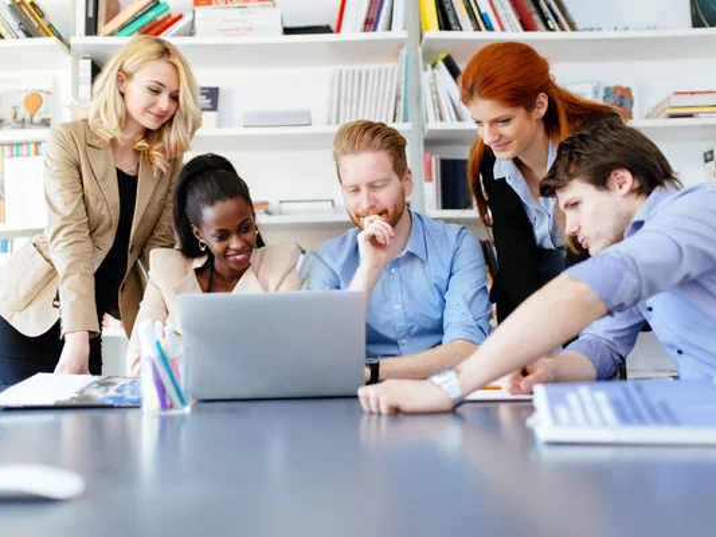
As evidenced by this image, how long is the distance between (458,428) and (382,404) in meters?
0.15

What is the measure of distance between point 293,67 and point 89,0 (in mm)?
855

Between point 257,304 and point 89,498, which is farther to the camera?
point 257,304

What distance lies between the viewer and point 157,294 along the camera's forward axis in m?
1.79

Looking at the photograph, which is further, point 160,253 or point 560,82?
point 560,82

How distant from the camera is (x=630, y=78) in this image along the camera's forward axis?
10.4 feet

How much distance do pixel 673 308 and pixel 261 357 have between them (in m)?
0.74

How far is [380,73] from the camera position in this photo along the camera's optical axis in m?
2.94

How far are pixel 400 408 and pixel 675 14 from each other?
9.38ft

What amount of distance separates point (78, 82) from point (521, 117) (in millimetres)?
1872

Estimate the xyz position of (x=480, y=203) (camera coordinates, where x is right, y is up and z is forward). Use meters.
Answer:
(0.37, 0.20, 2.20)

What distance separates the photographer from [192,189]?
1910mm

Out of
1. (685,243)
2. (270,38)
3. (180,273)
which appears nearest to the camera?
(685,243)

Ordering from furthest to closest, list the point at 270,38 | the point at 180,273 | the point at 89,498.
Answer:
the point at 270,38 → the point at 180,273 → the point at 89,498

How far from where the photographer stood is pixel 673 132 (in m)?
2.99

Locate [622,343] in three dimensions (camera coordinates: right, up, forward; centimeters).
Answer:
(53, -15, 147)

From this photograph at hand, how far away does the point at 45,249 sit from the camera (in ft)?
6.49

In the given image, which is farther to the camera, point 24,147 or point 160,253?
point 24,147

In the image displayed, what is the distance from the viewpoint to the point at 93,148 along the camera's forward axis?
1969mm

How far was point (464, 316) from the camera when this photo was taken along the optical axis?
5.45ft

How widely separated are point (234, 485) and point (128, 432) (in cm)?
33

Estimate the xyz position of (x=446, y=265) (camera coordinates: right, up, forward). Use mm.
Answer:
(216, 8, 1782)

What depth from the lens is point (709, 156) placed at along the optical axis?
307 centimetres
